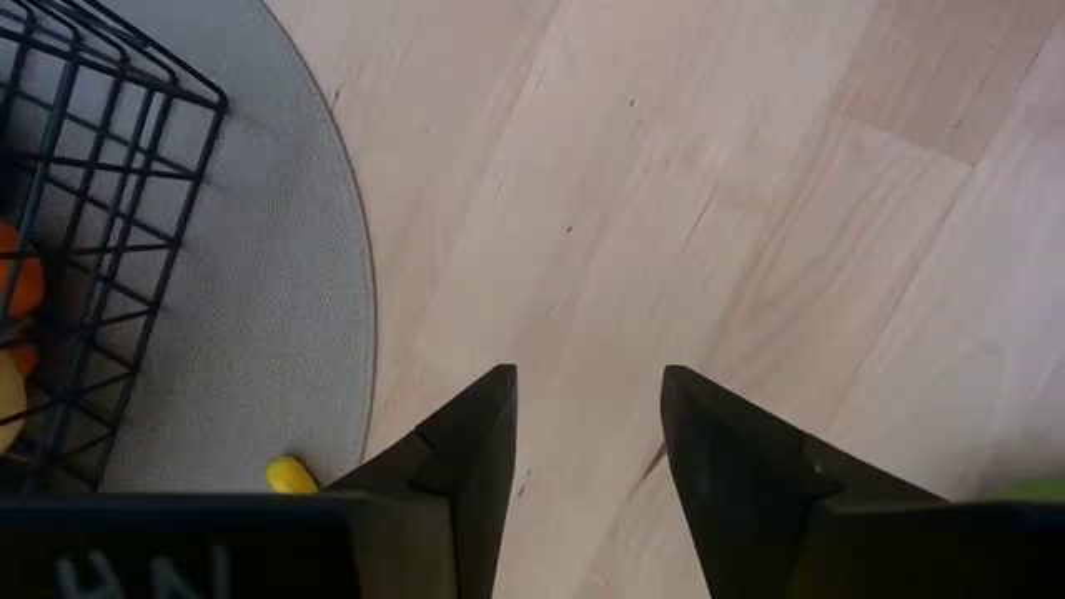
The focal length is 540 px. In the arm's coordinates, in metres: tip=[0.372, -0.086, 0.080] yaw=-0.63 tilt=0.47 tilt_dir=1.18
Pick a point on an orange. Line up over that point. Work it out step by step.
Orange: pixel (27, 298)
Going straight down, the gripper lands at: (593, 383)
Offset right in the image ~ -0.223 m
Offset up in the image ~ 0.032 m
Image right, in the arm's axes = (cos(yaw), sin(yaw)) = (cos(-0.63), sin(-0.63)) = (0.808, -0.589)
Image up, in the arm's axes = (-sin(yaw), cos(yaw)) = (0.589, 0.808)
Move = offset right * image right + offset up * image up = -0.223 * (0.808, -0.589) + 0.032 * (0.589, 0.808) = (-0.161, 0.157) m
Target = tip + move = (0.372, -0.086) + (-0.161, 0.157) = (0.211, 0.071) m
Distance to move = sqrt((-0.161)**2 + 0.157**2) = 0.225 m
Already lined up (within 0.02 m)? 0.225 >= 0.02, so no
